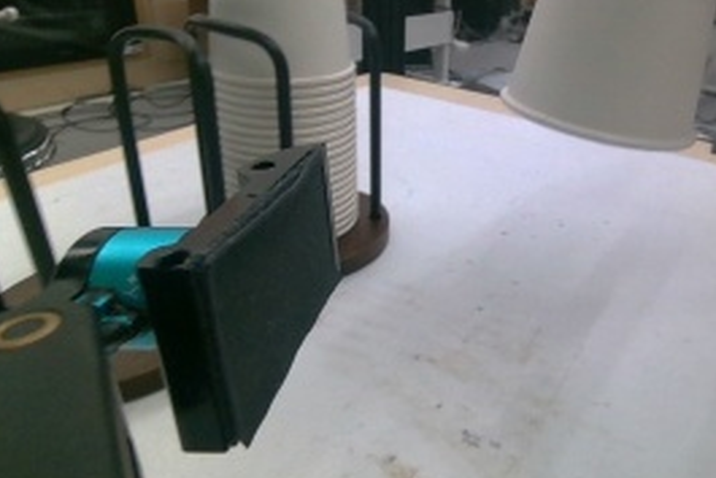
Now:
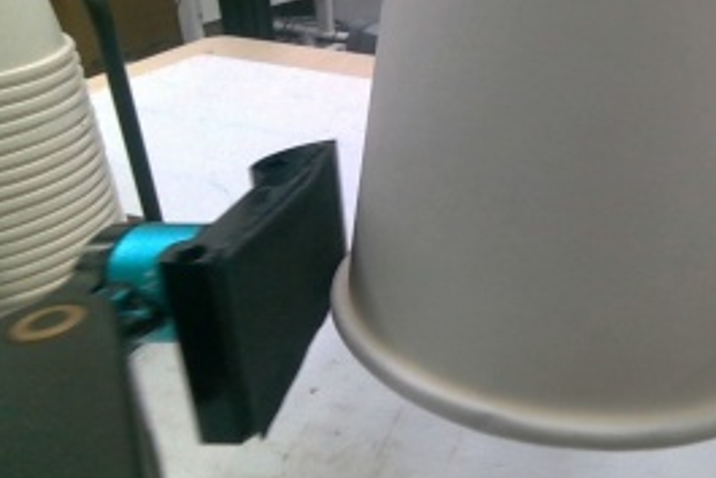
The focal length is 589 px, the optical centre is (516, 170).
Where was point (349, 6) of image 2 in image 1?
[462, 59]
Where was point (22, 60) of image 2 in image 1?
[334, 70]
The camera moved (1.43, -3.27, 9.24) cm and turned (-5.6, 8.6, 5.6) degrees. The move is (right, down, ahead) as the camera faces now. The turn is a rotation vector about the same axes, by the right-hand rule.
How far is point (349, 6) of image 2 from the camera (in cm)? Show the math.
Match in image 1: (462, 59)
Lens distortion: small
Corrected for the turn = (462, 59) rotated by (5.6, -8.6, -5.6) degrees = (354, 5)
Shift in x = 354 - 349 = 5 px, too small to triangulate
Depth by eye: about 327.8 cm
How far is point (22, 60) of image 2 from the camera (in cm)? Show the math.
Match in image 1: (334, 70)
Lens distortion: small
Corrected for the turn = (334, 70) rotated by (5.6, -8.6, -5.6) degrees = (214, 26)
Shift in x = 214 - 22 = 192 px
Pixels from centre = 214 - 516 = -302 px
Depth = (focal length * move right - pixels from centre * move ahead) / shift = (589 * 1.43 - (-302) * 9.24) / 192 = (842.27 - (-2790.48)) / 192 = 3632.75 / 192 = 18.9 cm
